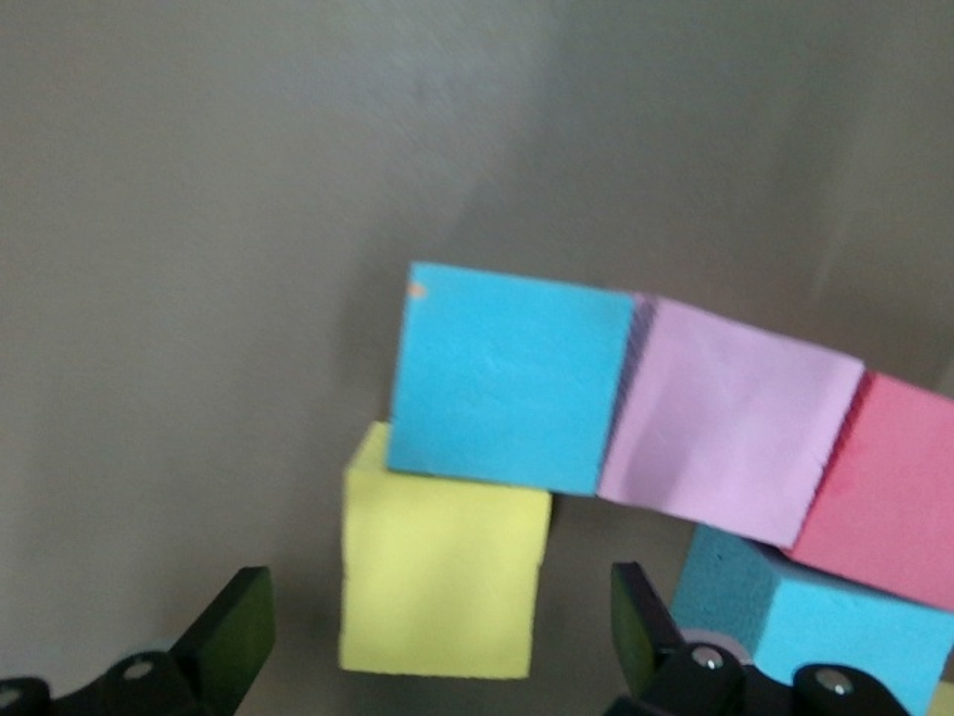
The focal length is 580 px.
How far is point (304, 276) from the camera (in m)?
0.212
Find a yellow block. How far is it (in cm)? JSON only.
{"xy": [441, 552], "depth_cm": 16.5}
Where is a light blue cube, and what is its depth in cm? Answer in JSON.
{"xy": [512, 358], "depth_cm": 15.6}
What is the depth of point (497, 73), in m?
0.203
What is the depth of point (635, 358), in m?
0.160
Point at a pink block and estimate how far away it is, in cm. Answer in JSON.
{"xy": [734, 406], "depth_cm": 16.0}
